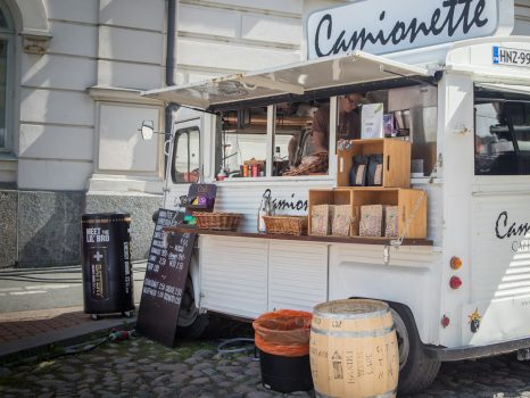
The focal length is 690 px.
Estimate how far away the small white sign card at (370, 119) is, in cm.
541.4
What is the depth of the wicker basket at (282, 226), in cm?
557.4
